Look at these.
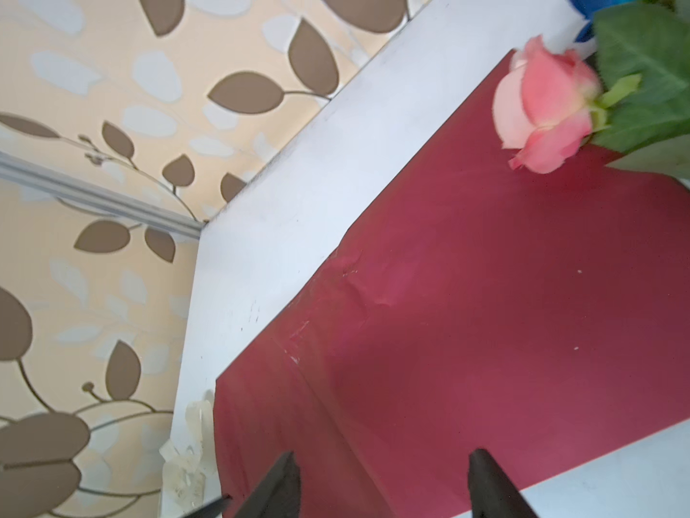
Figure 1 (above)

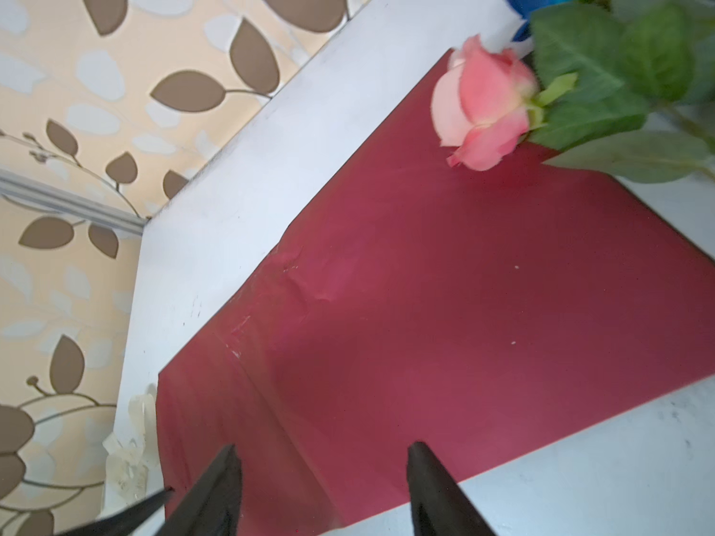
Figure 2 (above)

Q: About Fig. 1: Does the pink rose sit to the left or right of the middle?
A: right
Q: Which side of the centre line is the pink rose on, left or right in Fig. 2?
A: right
